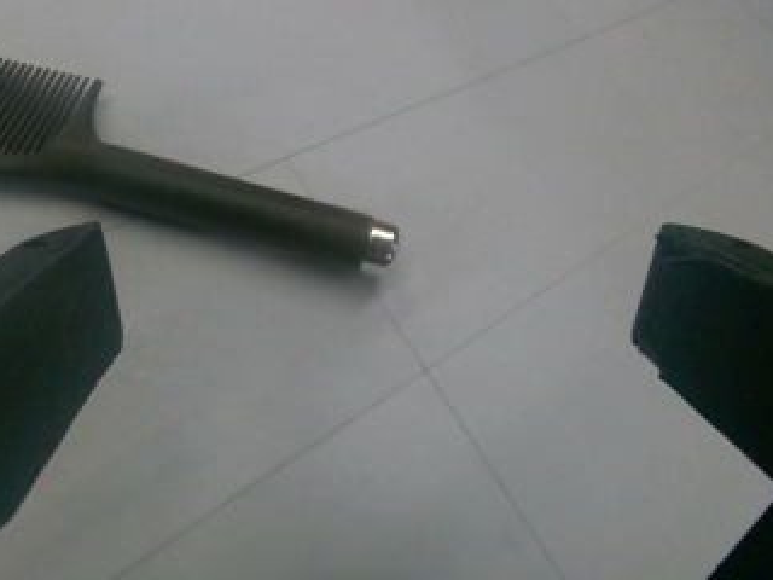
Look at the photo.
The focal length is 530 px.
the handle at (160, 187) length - 4 inches
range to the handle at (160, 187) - 7 inches
